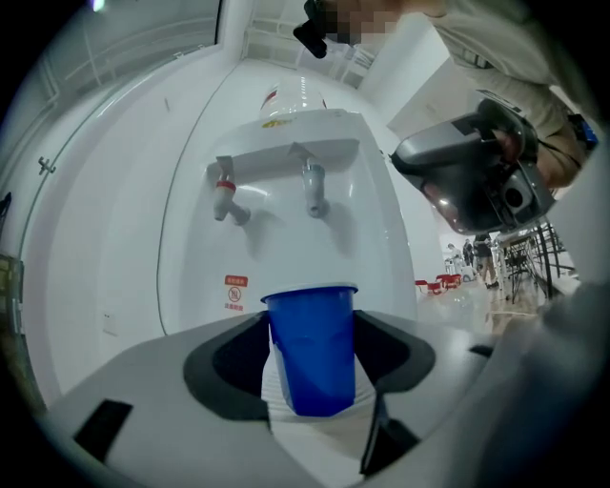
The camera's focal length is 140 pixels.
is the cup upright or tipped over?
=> the cup is upright.
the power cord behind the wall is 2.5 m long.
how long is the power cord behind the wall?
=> the power cord is 2.5 m long.
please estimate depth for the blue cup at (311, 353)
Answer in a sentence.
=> It's 6.4 centimeters away.
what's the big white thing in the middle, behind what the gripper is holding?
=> it's a water dispenser with two taps.
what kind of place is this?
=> a bright indoor room with white walls
